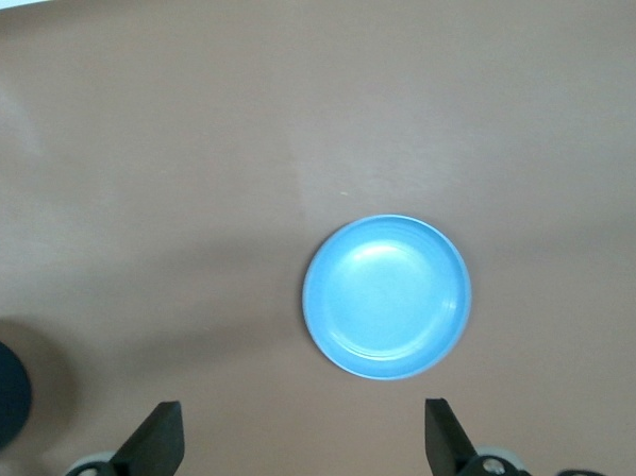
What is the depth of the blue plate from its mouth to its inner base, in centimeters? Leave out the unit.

1.7

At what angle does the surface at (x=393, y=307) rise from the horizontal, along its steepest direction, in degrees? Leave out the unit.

3

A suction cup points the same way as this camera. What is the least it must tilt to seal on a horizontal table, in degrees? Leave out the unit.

4

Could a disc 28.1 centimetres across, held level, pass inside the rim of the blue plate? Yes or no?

no

